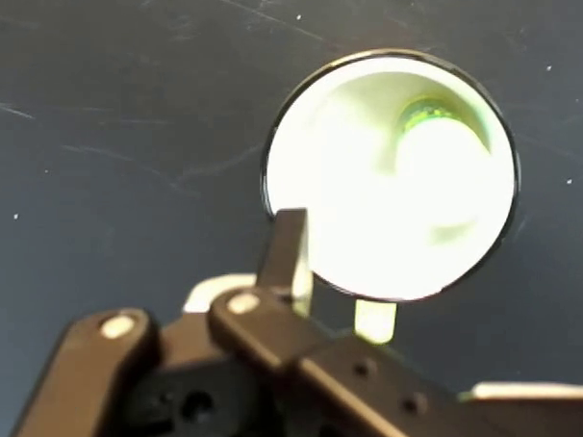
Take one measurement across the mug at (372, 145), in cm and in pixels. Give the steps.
Physical size ≈ 9.3 cm
Opposite edges: (317, 72), (467, 273)
Apparent size = √((467 − 317)² + (273 − 72)²) = 251 px
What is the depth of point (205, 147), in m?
0.35
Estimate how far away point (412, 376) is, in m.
0.09
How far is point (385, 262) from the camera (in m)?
0.27
